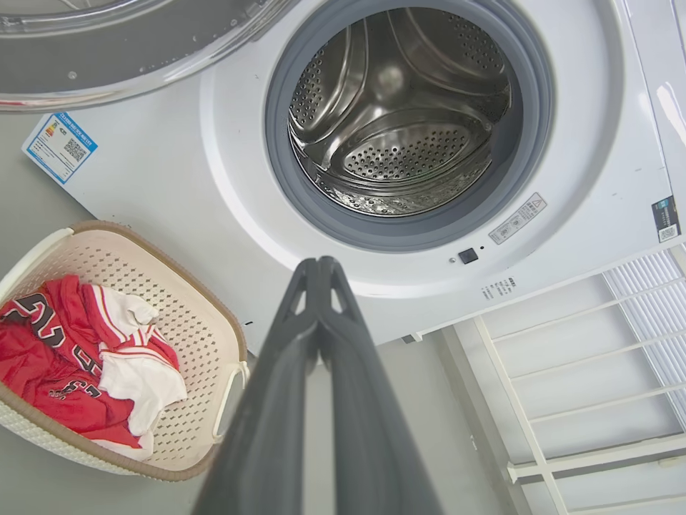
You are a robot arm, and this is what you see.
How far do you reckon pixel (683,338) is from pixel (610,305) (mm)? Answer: ~298 mm
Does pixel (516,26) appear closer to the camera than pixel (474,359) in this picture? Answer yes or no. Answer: Yes.
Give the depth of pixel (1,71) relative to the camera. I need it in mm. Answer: The camera is 211 mm from pixel (1,71).
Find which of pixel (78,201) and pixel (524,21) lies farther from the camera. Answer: Pixel (78,201), by depth.
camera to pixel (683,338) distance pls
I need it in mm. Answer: It's about 1569 mm away.
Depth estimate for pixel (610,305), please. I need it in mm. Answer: Looks like 1730 mm.
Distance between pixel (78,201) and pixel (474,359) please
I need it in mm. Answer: Just about 1992 mm.
